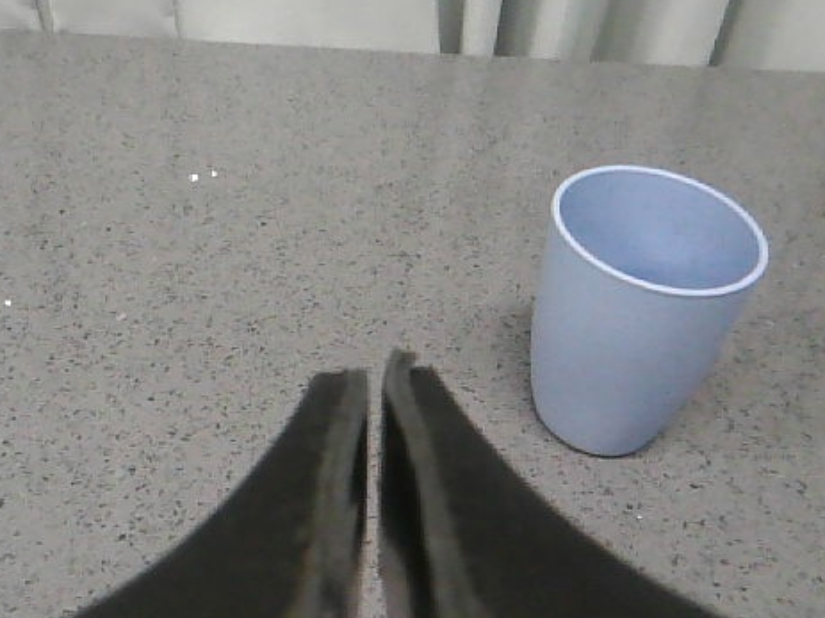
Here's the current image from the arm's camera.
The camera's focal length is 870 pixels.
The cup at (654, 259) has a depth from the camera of 37.2 cm.
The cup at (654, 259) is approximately 7.0 cm in width.
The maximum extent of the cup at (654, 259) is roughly 11.7 cm.
